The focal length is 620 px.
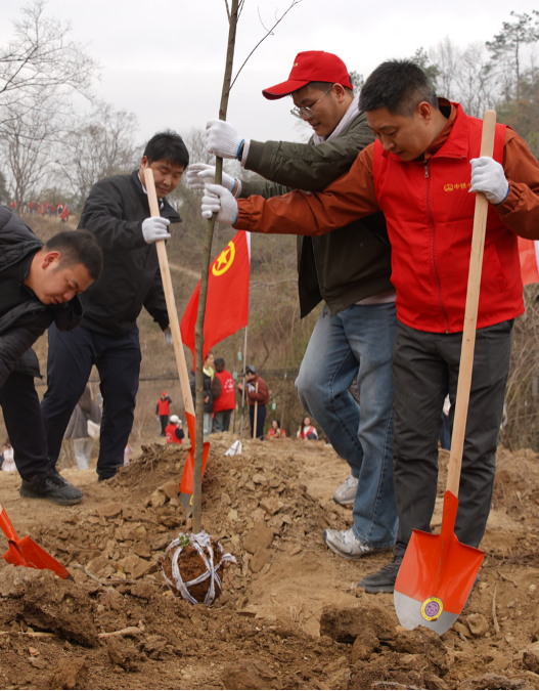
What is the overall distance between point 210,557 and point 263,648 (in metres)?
0.68

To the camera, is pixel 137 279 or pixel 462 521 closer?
pixel 462 521

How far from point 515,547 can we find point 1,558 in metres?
2.70

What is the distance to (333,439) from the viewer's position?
3.43 metres

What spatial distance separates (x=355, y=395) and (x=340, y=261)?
4860 mm

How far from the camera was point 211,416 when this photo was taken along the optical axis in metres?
10.4

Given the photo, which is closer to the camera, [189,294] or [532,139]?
[532,139]

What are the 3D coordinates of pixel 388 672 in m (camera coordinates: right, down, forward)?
(0.32, 0.88, 1.68)

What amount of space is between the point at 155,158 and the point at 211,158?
60.3 feet

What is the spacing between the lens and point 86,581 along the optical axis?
9.04 ft

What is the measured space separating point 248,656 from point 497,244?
180cm

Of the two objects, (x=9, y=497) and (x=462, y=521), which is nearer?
(x=462, y=521)

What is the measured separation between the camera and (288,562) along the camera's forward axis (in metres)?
3.08

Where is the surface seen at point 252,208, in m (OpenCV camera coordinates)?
(-0.08, -0.62, 2.80)

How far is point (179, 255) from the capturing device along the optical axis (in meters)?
30.7

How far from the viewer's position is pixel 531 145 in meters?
19.4

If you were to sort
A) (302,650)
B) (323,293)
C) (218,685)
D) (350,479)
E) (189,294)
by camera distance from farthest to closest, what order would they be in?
(189,294) > (350,479) > (323,293) > (302,650) > (218,685)

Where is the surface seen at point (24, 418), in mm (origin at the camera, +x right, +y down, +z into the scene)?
(-1504, 445, 3805)

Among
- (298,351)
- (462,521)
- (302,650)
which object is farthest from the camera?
(298,351)

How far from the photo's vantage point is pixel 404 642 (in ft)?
6.26

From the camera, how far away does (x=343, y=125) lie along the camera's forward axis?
121 inches

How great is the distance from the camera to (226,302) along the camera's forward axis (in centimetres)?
566

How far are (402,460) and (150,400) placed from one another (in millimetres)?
17862
